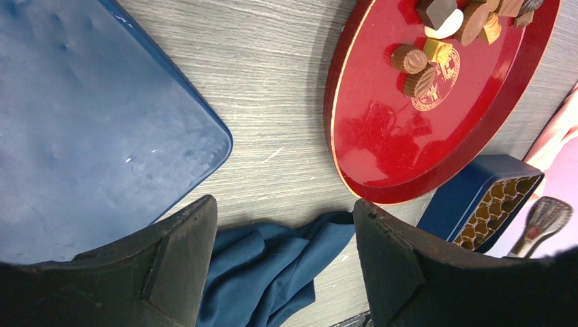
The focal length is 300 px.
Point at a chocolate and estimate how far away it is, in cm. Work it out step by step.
Pixel: (408, 57)
Edges: (403, 71), (415, 47)
Size in pixels = sqrt((415 - 403)^2 + (71 - 47)^2) = 27 px
True size: about 2.3 cm
Distance = focal length * true size / size in pixels = 300 * 2.3 / 27 = 25.6 cm
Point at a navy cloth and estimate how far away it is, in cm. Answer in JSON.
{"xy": [270, 258], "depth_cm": 29.7}
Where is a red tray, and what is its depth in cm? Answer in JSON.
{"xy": [404, 141], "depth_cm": 35.0}
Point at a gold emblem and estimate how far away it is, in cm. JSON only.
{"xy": [426, 102], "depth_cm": 33.0}
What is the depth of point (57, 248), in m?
0.21
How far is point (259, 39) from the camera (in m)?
0.21
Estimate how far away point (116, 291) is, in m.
0.06
